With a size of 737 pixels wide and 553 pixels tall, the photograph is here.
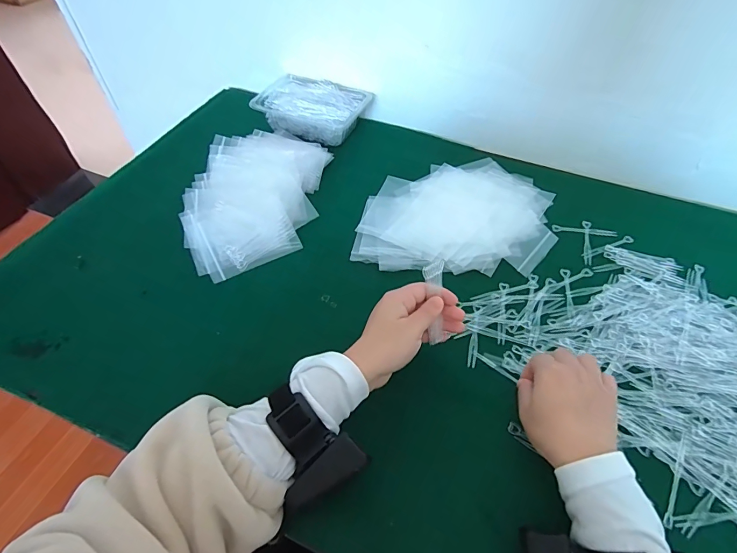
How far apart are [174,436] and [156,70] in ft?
3.044

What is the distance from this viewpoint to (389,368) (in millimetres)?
364

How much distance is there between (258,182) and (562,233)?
1.399 feet

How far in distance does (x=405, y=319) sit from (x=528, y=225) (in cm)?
26.8

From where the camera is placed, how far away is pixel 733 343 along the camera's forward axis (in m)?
0.434

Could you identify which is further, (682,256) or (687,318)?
(682,256)

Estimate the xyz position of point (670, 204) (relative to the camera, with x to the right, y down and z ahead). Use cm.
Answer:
(45.6, -10.9, 60.2)

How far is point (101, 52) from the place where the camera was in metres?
0.854

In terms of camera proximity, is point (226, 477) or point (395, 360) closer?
point (226, 477)

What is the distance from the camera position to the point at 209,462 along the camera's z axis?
0.975 ft

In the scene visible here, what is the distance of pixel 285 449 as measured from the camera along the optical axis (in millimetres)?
324

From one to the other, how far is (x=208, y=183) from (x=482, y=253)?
0.376m

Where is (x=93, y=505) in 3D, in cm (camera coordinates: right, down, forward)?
(-19.2, 16.0, 27.8)

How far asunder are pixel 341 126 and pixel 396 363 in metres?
0.420

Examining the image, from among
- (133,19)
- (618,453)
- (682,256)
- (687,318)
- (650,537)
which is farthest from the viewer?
(133,19)

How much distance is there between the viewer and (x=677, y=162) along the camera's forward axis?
570mm

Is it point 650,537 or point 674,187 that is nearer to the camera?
point 650,537

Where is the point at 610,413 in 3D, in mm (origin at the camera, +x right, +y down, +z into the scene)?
(204, 115, 335)

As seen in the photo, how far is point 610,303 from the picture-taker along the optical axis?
1.550ft

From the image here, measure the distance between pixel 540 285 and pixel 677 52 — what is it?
1.271 ft

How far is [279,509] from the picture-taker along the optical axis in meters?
0.314

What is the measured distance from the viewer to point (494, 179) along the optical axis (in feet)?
1.954

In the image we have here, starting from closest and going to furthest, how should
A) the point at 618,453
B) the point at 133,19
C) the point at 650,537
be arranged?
the point at 650,537 < the point at 618,453 < the point at 133,19
